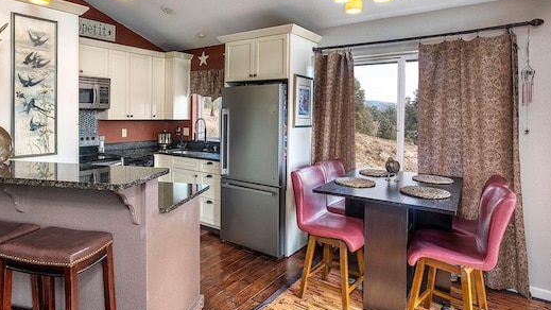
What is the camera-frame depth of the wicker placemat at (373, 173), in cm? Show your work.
Edges: (359, 171), (387, 174)
Actual span across the line of sight: about 27.1 cm
Span in pixels = sqrt((387 - 359)^2 + (174 - 171)^2) = 28 px
Focal length: about 320 px
Depth = focal length * actual span / span in pixels = 320 * 27.1 / 28 = 309.7 cm
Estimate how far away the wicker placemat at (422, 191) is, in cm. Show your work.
Edges: (399, 189), (450, 195)
Actual span across the line of sight: about 36.4 cm
Span in pixels = sqrt((450 - 399)^2 + (195 - 189)^2) = 51 px
Depth = focal length * actual span / span in pixels = 320 * 36.4 / 51 = 228.4 cm
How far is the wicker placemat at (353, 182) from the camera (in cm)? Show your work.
Edges: (334, 180), (376, 183)
Actual span across the line of sight: about 33.8 cm
Span in pixels = sqrt((376 - 334)^2 + (183 - 180)^2) = 42 px
Depth = focal length * actual span / span in pixels = 320 * 33.8 / 42 = 257.5 cm
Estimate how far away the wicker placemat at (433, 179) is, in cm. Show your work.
Edges: (412, 177), (454, 181)
Actual span across the line of sight: about 35.3 cm
Span in pixels = sqrt((454 - 412)^2 + (181 - 177)^2) = 42 px
Depth = focal length * actual span / span in pixels = 320 * 35.3 / 42 = 269.0 cm
